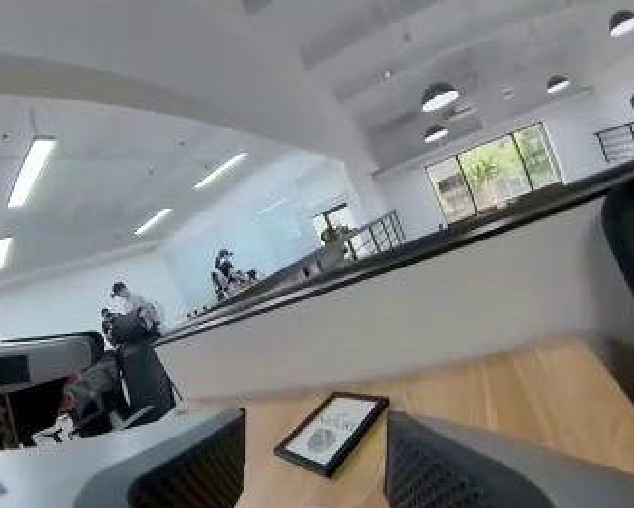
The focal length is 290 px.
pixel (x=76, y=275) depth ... 17 ft.
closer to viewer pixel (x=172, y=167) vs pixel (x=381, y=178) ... Pixel (x=172, y=167).
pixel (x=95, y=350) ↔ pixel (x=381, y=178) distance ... 23 ft.
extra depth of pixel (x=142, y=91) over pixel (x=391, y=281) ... 2 ft.
